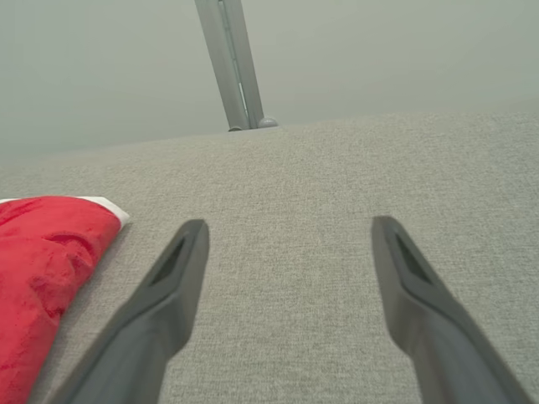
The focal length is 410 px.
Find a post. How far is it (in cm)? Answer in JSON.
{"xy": [221, 23], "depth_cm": 71.0}
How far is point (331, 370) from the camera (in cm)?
19.7
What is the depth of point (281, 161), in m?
0.371
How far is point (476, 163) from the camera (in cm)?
31.8
